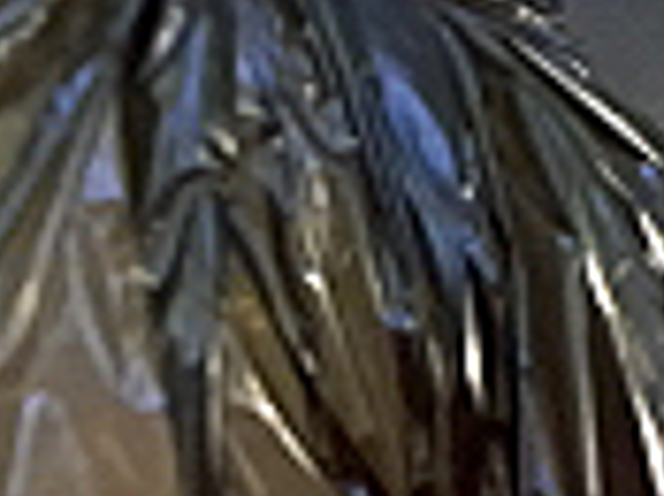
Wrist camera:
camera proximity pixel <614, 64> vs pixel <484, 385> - Pixel <484, 385>.
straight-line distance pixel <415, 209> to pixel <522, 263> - 2.3 centimeters.
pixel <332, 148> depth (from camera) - 13.2 centimeters.
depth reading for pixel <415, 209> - 12.9 centimeters.
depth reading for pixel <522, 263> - 13.1 centimeters.
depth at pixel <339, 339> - 12.6 centimeters.
